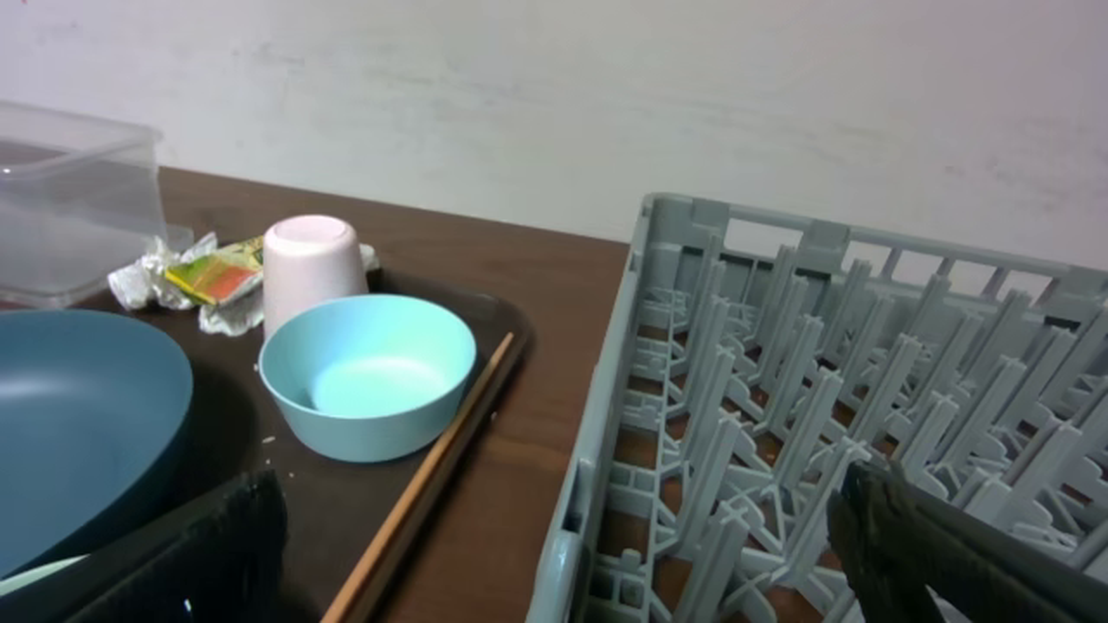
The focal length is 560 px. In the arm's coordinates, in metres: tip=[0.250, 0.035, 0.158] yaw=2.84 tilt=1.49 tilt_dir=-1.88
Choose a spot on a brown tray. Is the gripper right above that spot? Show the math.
Brown tray: at (340, 494)
Where the gripper would land: below the picture
Gap right in the picture ≈ -0.096 m
Gap up in the picture ≈ 0.138 m
Picture right, in the arm's axes = (cos(yaw), sin(yaw)) = (cos(2.84), sin(2.84)) = (-0.955, 0.297)
Picture up, in the arm's axes = (-sin(yaw), cos(yaw)) = (-0.297, -0.955)
Move = gap right * picture right + gap up * picture up = -0.096 * (-0.955, 0.297) + 0.138 * (-0.297, -0.955) = (0.051, -0.160) m
New position = tip + move = (0.250, 0.035) + (0.051, -0.160) = (0.301, -0.125) m
Length of the move = sqrt(0.051^2 + (-0.160)^2) = 0.168 m
Lined up (within 0.02 m)? 0.168 >= 0.02, so no
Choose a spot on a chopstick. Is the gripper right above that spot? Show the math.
Chopstick: at (364, 570)
Where the gripper would land: below the picture
Gap right in the picture ≈ -0.071 m
Gap up in the picture ≈ 0.093 m
Picture right, in the arm's axes = (cos(yaw), sin(yaw)) = (cos(2.84), sin(2.84)) = (-0.955, 0.297)
Picture up, in the arm's axes = (-sin(yaw), cos(yaw)) = (-0.297, -0.955)
Move = gap right * picture right + gap up * picture up = -0.071 * (-0.955, 0.297) + 0.093 * (-0.297, -0.955) = (0.040, -0.110) m
New position = tip + move = (0.250, 0.035) + (0.040, -0.110) = (0.290, -0.075) m
Length of the move = sqrt(0.040^2 + (-0.110)^2) = 0.117 m
Lined up (within 0.02 m)? 0.117 >= 0.02, so no
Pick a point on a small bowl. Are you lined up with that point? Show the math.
Small bowl: at (367, 360)
Where the gripper would land: below the picture
Gap right in the picture ≈ -0.111 m
Gap up in the picture ≈ 0.242 m
Picture right, in the arm's axes = (cos(yaw), sin(yaw)) = (cos(2.84), sin(2.84)) = (-0.955, 0.297)
Picture up, in the arm's axes = (-sin(yaw), cos(yaw)) = (-0.297, -0.955)
Move = gap right * picture right + gap up * picture up = -0.111 * (-0.955, 0.297) + 0.242 * (-0.297, -0.955) = (0.034, -0.264) m
New position = tip + move = (0.250, 0.035) + (0.034, -0.264) = (0.284, -0.229) m
Length of the move = sqrt(0.034^2 + (-0.264)^2) = 0.266 m
Lined up (within 0.02 m)? 0.266 >= 0.02, so no
